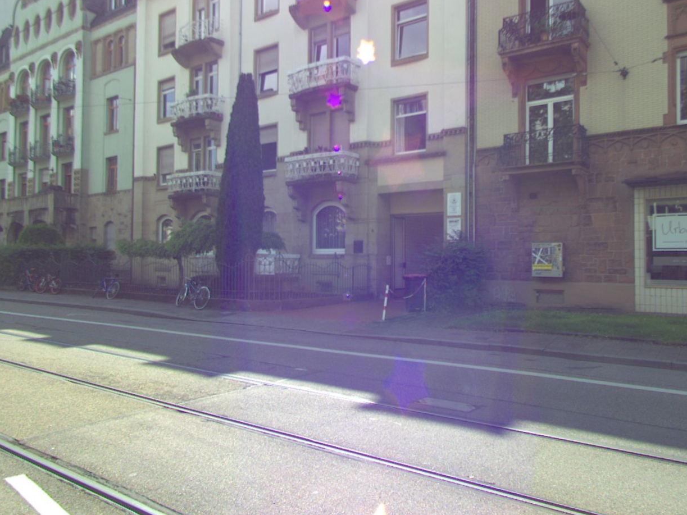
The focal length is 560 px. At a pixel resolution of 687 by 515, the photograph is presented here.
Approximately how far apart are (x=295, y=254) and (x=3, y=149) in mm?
31248

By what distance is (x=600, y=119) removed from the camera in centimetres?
1640

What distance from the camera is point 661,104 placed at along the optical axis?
15.5m

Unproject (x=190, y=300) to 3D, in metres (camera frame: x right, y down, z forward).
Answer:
(-4.80, 1.32, 17.62)

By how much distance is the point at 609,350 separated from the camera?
33.0 ft

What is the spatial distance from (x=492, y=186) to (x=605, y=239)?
3.84 metres

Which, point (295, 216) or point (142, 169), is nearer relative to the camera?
point (295, 216)

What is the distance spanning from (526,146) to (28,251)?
73.4 feet

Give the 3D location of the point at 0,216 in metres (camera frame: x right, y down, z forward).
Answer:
(-22.33, -2.60, 36.28)

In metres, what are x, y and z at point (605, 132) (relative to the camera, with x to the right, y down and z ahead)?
(7.64, -3.55, 16.33)

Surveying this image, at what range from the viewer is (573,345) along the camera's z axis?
34.6ft

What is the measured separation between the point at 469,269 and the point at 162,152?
19455 millimetres

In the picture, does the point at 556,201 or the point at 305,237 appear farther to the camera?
the point at 305,237

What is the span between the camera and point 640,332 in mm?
10884

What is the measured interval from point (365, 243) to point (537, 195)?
643 cm

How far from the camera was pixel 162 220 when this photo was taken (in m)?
29.7

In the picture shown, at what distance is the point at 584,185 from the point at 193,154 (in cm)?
1855

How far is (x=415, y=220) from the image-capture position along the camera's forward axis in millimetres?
23145

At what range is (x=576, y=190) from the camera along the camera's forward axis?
1680cm

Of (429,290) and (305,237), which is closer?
(429,290)

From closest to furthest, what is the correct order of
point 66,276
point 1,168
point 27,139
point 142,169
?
point 66,276 < point 142,169 < point 27,139 < point 1,168

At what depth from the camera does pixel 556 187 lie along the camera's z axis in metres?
17.2

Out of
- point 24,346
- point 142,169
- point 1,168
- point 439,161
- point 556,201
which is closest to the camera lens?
point 24,346
